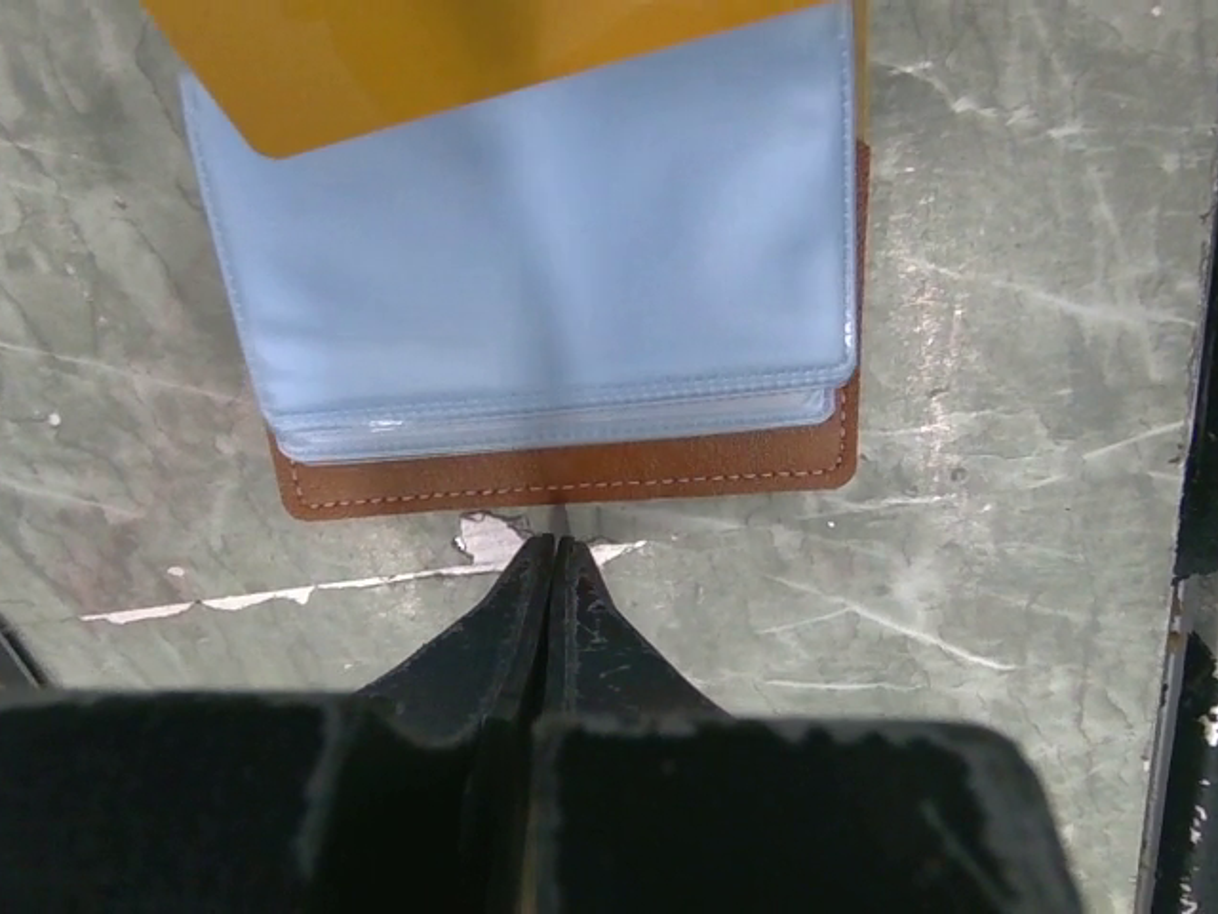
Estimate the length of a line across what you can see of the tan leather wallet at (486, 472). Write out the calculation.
True size ~ 10.5 cm
Endpoints: (282, 497), (855, 429)
Apparent size = sqrt((855 - 282)**2 + (497 - 429)**2) = 577 px
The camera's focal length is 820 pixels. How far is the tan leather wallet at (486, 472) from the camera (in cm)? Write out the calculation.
Distance = focal length * true size / apparent size = 820 * 10.5 / 577 = 14.9 cm
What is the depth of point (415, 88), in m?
0.095
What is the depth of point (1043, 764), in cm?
17.6
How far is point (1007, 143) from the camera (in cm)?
12.8
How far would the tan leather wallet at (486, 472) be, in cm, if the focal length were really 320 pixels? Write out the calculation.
Distance = focal length * true size / apparent size = 320 * 10.5 / 577 = 5.8 cm
